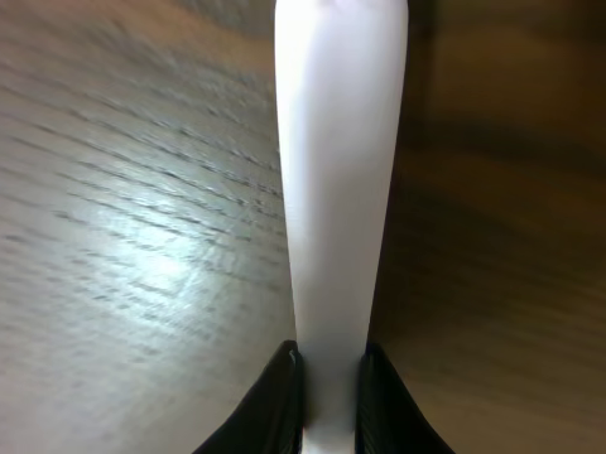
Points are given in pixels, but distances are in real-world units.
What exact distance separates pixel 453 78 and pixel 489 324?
0.059 meters

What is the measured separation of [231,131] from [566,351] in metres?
0.096

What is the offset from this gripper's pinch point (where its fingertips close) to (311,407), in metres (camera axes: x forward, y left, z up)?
(0.002, 0.003, -0.009)

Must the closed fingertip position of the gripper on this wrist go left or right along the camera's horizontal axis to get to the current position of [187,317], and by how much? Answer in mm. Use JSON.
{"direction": "left", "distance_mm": 34}

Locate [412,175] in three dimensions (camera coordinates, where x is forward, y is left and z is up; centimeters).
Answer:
(8.7, -2.4, 1.1)

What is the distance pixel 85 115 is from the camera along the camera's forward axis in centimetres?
9.0

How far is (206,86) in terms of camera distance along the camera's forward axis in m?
0.085

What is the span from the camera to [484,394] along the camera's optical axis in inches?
4.13

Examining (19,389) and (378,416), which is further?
(19,389)

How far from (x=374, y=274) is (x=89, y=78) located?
2.90 inches

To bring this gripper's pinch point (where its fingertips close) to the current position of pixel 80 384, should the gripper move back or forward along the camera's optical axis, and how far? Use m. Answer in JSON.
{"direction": "forward", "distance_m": 0.021}

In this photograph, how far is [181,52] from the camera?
8.3 cm

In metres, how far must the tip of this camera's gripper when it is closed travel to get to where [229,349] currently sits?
0.027

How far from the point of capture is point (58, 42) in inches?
3.34

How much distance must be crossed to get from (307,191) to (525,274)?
55 mm

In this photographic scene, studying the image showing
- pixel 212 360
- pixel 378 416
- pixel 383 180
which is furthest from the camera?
pixel 212 360

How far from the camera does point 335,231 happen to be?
8.7 centimetres

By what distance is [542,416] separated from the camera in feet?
0.347

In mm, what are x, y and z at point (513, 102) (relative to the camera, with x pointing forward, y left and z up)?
(80, -43, 25)

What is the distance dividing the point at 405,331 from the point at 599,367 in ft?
0.166

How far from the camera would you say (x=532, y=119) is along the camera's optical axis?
0.081 meters

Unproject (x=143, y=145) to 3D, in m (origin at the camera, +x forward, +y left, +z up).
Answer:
(0.091, 0.034, 0.018)

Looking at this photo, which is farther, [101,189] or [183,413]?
[183,413]

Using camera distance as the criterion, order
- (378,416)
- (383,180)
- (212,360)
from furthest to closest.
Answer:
(212,360) → (383,180) → (378,416)

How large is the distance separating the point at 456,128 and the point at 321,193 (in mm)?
31

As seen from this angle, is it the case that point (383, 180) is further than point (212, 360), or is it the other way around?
point (212, 360)

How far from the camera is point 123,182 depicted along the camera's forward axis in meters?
0.093
